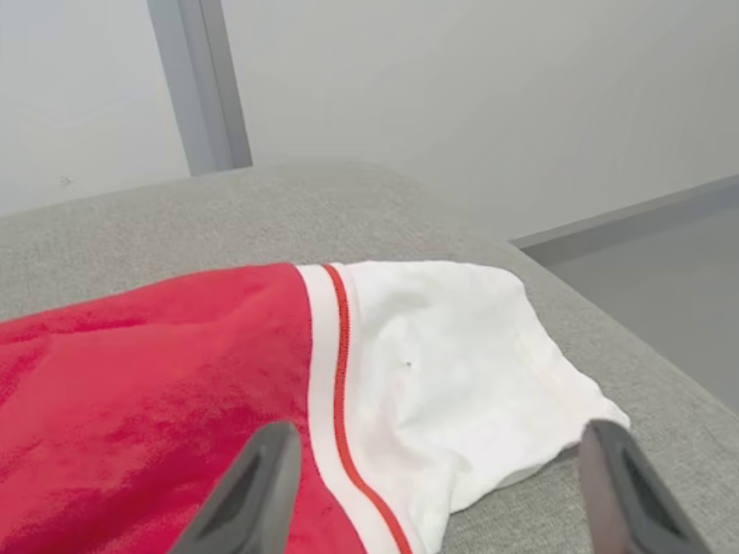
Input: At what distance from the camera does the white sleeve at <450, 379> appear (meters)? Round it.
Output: 0.25 m.
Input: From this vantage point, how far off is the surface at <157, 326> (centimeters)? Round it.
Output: 23 cm.
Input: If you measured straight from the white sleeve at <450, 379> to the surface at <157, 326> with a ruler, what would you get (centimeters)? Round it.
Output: 10 cm.
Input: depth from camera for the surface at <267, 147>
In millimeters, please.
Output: 743 mm.
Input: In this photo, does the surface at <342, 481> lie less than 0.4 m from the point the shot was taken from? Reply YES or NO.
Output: YES.
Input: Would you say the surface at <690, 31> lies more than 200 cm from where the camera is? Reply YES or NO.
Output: NO.
